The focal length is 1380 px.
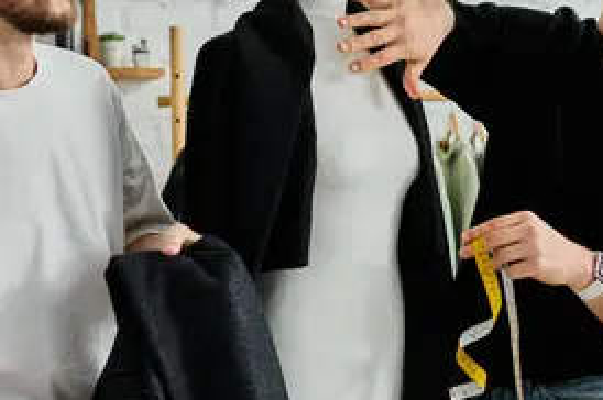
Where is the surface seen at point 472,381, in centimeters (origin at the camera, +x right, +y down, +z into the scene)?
(24, 25, 193)

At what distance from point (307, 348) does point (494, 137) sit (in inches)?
19.7

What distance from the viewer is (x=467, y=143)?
364 centimetres

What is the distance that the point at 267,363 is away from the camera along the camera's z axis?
5.53 feet

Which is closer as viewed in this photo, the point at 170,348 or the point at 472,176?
the point at 170,348

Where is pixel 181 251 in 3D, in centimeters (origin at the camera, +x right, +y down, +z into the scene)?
(-15, 6, 173)

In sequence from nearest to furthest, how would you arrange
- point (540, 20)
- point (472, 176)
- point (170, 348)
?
point (170, 348) < point (540, 20) < point (472, 176)

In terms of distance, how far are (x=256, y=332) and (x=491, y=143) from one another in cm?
65

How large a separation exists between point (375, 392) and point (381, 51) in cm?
47

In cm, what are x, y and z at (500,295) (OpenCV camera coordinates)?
(27, 13, 190)

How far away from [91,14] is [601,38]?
7.14ft

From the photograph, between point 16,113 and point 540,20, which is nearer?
point 16,113

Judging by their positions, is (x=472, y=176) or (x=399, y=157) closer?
(x=399, y=157)

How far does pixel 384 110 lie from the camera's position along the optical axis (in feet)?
6.35

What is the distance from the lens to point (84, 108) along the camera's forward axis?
1.79 metres

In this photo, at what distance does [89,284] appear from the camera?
1731 mm

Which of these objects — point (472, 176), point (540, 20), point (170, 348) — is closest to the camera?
point (170, 348)

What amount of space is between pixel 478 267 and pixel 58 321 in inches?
23.6

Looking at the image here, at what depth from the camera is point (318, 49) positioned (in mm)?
1915

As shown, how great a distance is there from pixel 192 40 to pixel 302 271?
7.86 ft

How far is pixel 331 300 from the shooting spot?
1889mm

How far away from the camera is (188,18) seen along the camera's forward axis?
13.7ft

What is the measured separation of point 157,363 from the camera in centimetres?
162
